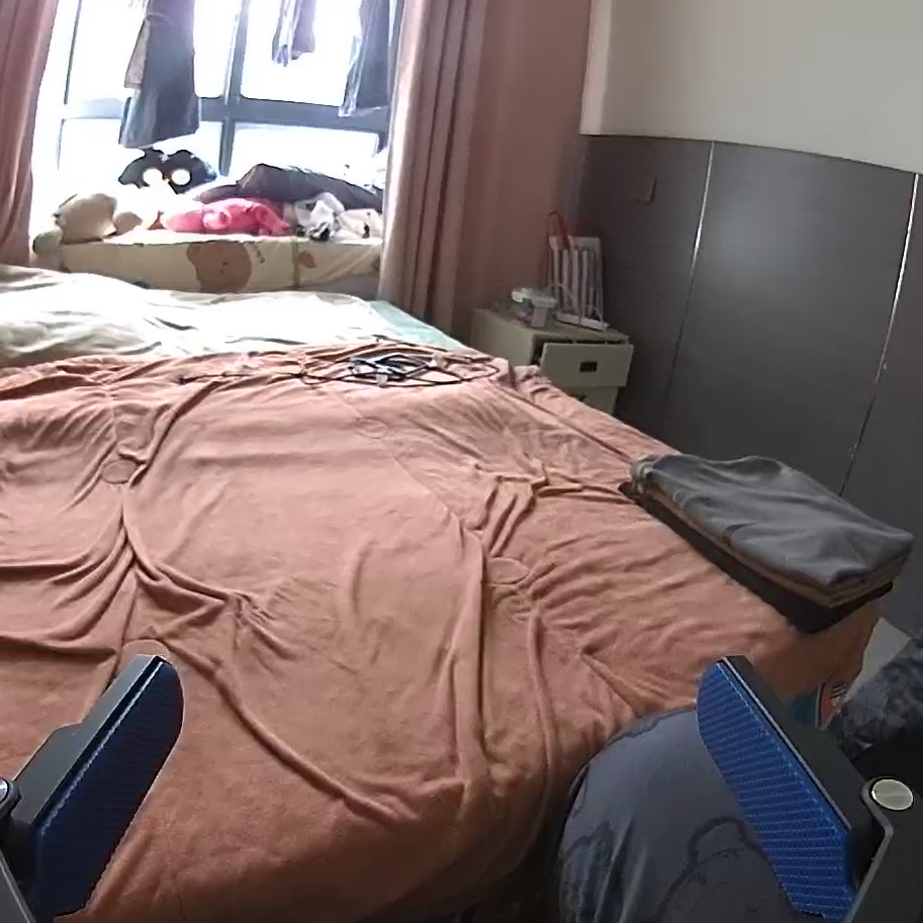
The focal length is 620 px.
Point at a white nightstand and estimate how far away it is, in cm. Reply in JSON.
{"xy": [583, 361], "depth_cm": 188.1}
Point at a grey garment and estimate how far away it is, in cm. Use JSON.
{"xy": [758, 511], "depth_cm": 69.7}
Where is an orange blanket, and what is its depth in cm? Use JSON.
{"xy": [409, 603], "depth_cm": 54.6}
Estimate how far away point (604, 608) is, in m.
0.571
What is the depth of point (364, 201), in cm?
206.5
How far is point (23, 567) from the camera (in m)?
0.501
